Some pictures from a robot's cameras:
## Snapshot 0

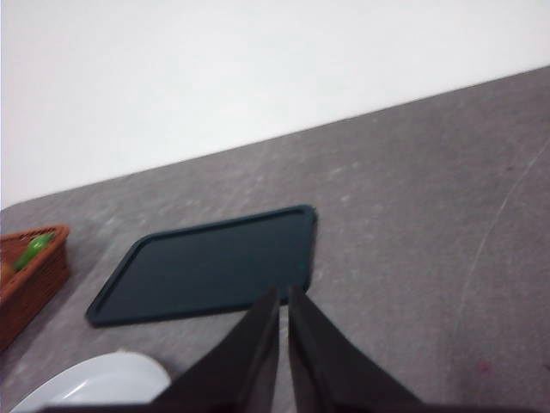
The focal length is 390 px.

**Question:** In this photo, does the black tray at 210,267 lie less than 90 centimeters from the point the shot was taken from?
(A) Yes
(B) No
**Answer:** A

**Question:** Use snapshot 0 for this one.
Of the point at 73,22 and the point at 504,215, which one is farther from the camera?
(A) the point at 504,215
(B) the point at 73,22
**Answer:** B

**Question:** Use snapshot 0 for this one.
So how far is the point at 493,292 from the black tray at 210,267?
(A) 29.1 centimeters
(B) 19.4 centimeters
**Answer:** A

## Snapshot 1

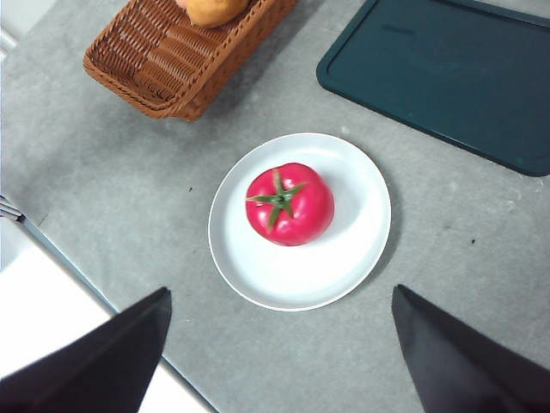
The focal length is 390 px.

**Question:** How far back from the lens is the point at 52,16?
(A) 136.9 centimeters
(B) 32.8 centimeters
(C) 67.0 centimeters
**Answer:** C

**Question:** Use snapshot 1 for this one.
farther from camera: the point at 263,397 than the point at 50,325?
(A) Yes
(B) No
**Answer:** B

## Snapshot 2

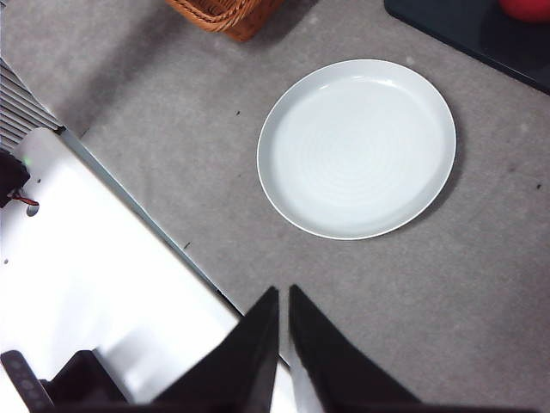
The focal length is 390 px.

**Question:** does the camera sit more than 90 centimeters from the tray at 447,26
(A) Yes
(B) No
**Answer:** B

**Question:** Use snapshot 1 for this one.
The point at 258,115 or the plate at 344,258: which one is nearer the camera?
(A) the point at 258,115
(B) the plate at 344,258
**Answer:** B

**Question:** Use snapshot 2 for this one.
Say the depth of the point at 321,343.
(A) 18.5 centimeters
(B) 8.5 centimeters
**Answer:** B

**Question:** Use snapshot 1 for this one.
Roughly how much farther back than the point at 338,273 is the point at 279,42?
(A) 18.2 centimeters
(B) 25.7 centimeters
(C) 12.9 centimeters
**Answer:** C

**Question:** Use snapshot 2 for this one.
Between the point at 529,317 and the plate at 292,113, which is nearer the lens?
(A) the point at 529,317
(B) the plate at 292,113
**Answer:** A

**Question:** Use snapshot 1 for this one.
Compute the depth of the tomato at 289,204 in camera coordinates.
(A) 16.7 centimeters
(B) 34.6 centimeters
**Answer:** B

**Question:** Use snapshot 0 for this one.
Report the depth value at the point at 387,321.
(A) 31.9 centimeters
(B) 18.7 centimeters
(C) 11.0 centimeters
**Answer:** A

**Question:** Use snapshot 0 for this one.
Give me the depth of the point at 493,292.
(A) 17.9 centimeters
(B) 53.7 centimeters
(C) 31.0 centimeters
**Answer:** C

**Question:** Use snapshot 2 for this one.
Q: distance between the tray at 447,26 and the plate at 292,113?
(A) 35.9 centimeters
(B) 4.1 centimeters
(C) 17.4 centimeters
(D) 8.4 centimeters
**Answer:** C

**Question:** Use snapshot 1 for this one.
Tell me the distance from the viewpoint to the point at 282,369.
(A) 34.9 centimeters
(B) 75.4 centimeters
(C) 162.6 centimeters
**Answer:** A

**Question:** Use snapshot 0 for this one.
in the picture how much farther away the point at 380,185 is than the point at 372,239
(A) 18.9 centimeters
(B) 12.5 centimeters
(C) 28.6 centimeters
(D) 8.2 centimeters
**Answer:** D

